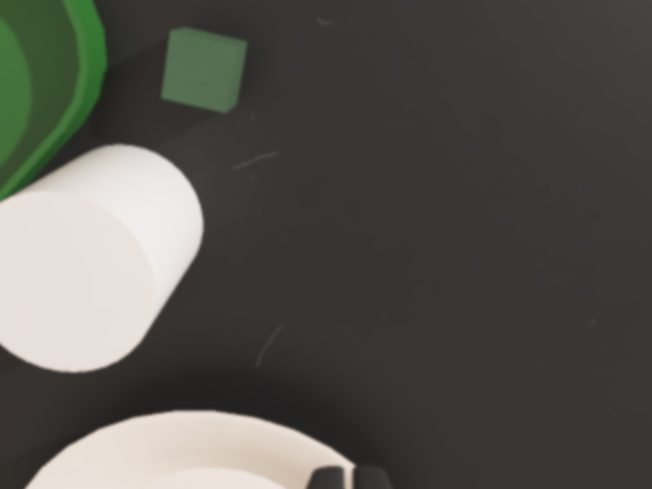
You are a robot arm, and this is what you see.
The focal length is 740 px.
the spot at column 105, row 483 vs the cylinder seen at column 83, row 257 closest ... The cylinder seen at column 83, row 257.
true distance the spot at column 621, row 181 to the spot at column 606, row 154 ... 1 cm.
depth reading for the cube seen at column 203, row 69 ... 21 cm.
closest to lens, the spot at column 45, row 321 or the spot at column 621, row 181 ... The spot at column 45, row 321.
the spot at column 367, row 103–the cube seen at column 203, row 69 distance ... 5 cm.
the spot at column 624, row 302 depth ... 25 cm.
